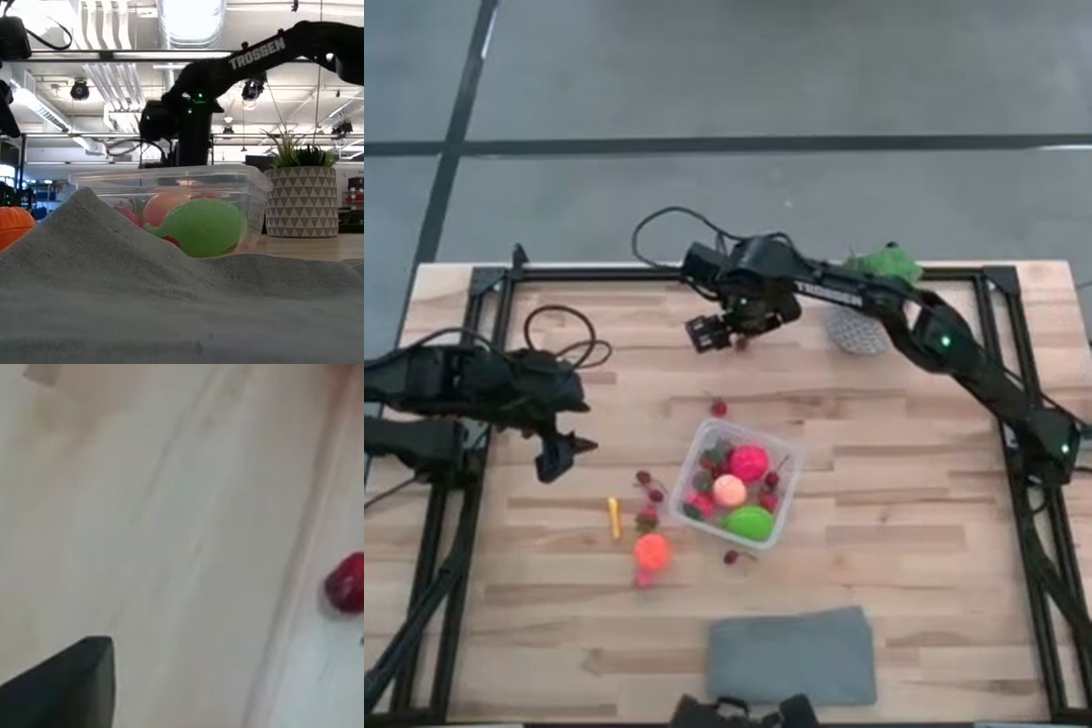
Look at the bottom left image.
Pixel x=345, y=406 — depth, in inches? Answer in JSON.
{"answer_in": 11.0}
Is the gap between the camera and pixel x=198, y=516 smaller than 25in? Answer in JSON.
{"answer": true}
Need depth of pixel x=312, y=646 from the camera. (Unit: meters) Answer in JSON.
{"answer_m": 0.253}
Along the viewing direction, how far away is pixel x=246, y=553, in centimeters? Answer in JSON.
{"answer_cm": 26.1}
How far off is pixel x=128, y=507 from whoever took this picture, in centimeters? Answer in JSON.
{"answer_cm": 26.4}
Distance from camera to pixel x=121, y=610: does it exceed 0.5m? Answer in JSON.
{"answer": false}
